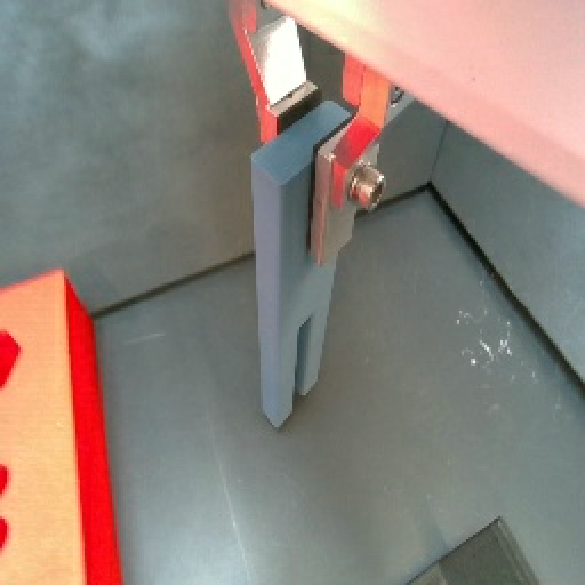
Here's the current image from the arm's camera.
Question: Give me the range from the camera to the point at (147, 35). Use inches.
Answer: approx. 10.2 in

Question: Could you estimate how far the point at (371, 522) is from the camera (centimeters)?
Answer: approx. 21.6 cm

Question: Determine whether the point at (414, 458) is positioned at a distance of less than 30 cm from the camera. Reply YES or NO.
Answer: YES

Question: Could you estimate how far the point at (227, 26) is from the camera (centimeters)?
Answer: approx. 27.4 cm

